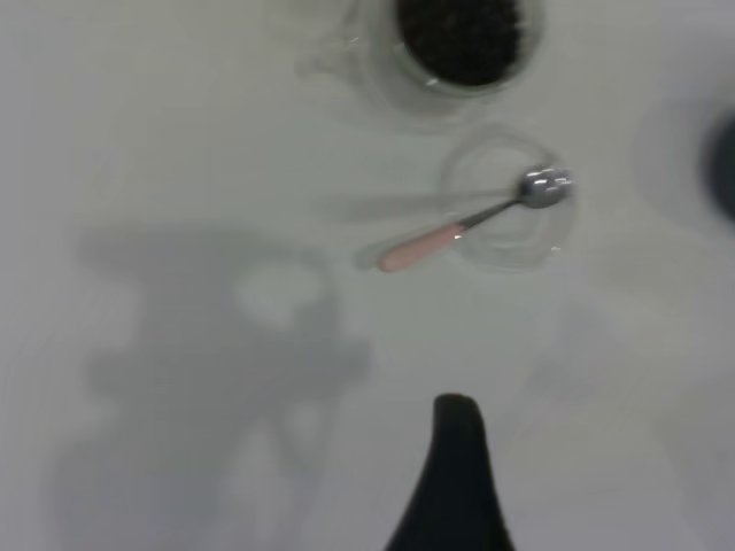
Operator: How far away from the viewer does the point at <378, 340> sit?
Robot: Roughly 0.434 m from the viewpoint.
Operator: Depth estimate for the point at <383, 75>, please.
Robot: Around 0.434 m.
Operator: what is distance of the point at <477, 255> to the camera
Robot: 0.448 m.
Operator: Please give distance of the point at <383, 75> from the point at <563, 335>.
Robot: I'd say 0.202 m.
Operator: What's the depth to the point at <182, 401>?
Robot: Its depth is about 0.409 m.
